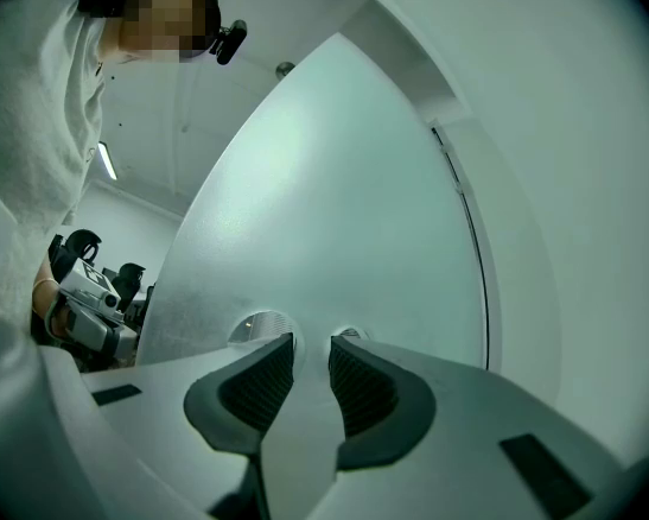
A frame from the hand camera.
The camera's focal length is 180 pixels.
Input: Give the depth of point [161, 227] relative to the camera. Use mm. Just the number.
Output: 3772
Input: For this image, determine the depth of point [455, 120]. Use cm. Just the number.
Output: 81.0
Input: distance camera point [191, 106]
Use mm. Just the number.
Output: 1660
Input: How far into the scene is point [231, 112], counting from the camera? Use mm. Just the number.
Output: 1905
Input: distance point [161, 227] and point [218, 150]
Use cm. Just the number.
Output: 303.6
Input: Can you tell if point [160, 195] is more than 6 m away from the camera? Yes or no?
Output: no
